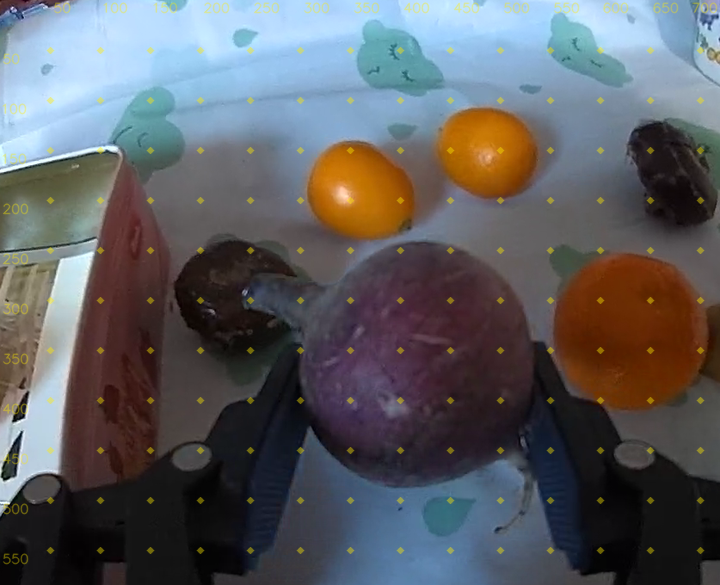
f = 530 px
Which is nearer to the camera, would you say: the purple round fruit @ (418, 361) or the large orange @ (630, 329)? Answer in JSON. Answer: {"answer": "purple round fruit"}
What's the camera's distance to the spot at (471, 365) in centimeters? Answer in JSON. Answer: {"answer_cm": 8.4}
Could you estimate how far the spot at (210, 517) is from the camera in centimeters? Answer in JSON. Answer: {"answer_cm": 7.4}
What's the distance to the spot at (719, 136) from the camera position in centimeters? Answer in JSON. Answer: {"answer_cm": 21.8}
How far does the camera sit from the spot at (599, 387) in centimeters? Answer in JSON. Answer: {"answer_cm": 12.9}
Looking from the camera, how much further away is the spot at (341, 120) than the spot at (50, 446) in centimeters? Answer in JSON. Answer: {"answer_cm": 9.7}
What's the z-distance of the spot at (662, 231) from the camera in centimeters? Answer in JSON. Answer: {"answer_cm": 18.4}
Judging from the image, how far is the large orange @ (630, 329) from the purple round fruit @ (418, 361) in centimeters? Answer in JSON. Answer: {"answer_cm": 7.2}
